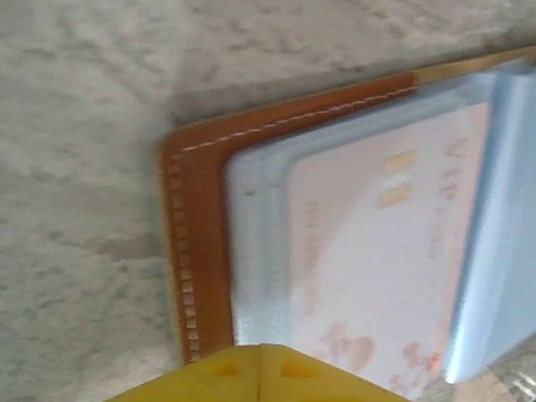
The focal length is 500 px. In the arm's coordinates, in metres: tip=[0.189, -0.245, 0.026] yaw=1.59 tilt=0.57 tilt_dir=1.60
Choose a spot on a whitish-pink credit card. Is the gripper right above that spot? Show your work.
Whitish-pink credit card: at (386, 243)
Going straight down, the gripper lands at: (234, 347)
Error right in the image ≈ 0.036 m
Error up in the image ≈ 0.013 m
Image right, in the arm's axes = (cos(yaw), sin(yaw)) = (cos(1.59), sin(1.59)) = (-0.019, 1.000)
Image up, in the arm's axes = (-sin(yaw), cos(yaw)) = (-1.000, -0.019)
Move = error right × image right + error up × image up = 0.036 × (-0.019, 1.000) + 0.013 × (-1.000, -0.019) = (-0.014, 0.036) m
New position = tip + move = (0.189, -0.245) + (-0.014, 0.036) = (0.175, -0.209) m
Distance to move = √((-0.014)² + 0.036²) = 0.039 m
Lined up (within 0.02 m)? 0.039 ≥ 0.02, so no
